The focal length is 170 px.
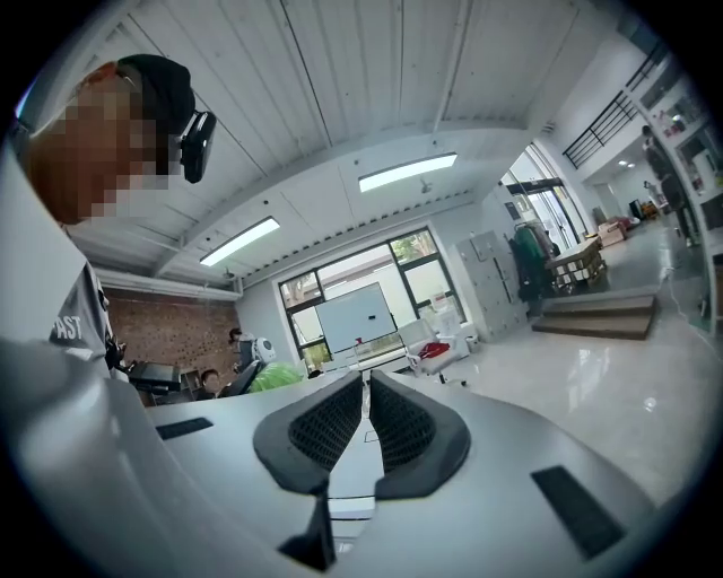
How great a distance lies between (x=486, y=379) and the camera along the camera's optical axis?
5.252 feet

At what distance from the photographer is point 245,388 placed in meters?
0.22

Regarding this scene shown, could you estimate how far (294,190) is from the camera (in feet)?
5.80

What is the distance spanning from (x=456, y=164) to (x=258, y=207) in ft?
9.59

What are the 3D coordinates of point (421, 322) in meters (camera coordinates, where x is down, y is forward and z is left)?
(0.453, 2.166, -0.791)

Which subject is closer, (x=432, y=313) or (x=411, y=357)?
(x=411, y=357)

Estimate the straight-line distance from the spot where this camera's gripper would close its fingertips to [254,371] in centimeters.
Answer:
22.9

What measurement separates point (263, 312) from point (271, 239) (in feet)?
5.43

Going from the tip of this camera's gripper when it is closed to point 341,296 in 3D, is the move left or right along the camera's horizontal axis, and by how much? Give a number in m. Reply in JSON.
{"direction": "left", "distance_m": 0.338}

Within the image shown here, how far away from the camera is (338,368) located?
200.4 cm

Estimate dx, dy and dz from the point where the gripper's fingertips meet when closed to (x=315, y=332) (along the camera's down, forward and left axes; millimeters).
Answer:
(884, 3359, 972)

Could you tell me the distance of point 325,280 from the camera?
357.1 centimetres

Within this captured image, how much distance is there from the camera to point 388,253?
3511mm

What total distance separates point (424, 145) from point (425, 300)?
2.64 metres

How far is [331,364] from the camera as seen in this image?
2027mm

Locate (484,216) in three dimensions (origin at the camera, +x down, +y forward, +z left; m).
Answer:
(-1.561, 3.070, -2.638)

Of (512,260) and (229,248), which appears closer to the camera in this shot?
(229,248)

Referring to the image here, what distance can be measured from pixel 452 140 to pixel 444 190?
125.2 centimetres

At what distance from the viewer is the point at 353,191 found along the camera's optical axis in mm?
2163

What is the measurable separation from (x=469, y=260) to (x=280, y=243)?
3.25m

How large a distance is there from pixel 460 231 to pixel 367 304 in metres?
2.39

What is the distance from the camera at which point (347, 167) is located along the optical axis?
1.72 m

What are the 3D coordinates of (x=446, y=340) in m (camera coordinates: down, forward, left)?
(0.654, 1.955, -1.057)

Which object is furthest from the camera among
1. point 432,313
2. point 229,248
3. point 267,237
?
point 432,313

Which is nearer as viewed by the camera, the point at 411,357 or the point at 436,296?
the point at 411,357

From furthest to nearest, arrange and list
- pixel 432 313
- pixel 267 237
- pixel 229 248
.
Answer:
pixel 432 313
pixel 267 237
pixel 229 248

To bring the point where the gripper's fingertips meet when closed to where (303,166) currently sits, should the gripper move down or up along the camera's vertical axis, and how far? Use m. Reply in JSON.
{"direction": "up", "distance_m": 1.221}
